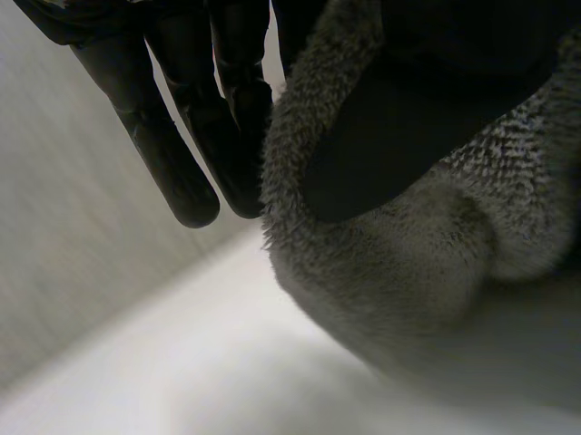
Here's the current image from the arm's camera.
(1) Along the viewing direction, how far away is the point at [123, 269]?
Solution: Roughly 50.6 cm from the viewpoint.
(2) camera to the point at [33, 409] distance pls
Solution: Maybe 38.8 cm.
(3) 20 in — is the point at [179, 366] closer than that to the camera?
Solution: Yes.
